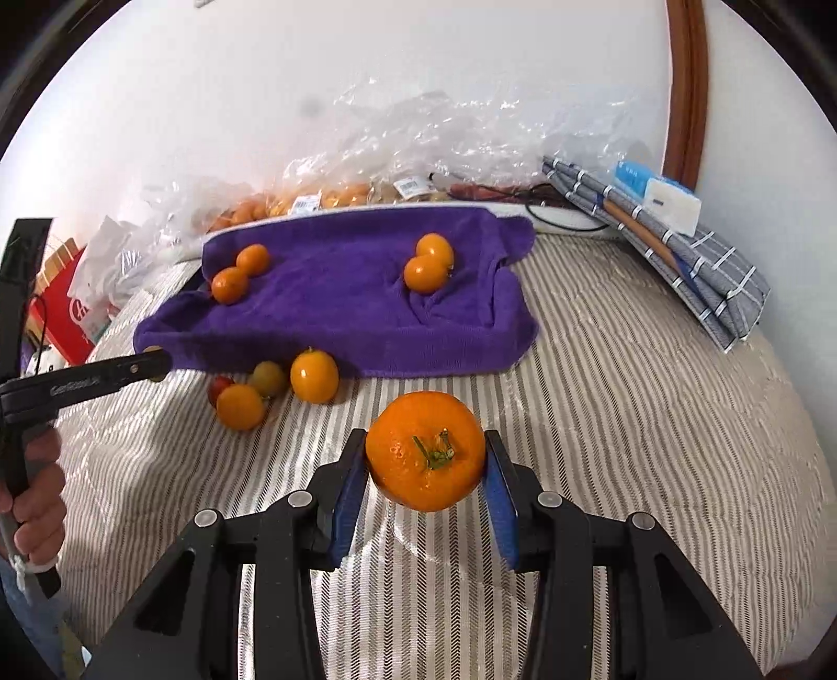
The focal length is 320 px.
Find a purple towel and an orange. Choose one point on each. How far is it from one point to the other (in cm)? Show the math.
Purple towel: pixel (332, 291), depth ≈ 28.6 cm
Orange: pixel (425, 444), depth ≈ 9.7 cm
Offset in the image plane ≈ 12.2 cm
Depth offset = 28.6 - 9.7 = 18.9 cm
Distance = √(offset in the image plane² + depth offset²) = √(12.2² + 18.9²) = 22.5 cm
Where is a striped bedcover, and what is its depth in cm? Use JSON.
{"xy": [626, 409], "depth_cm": 18.4}
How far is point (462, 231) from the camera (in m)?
0.315
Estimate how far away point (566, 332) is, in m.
0.238
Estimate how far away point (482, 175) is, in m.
0.355
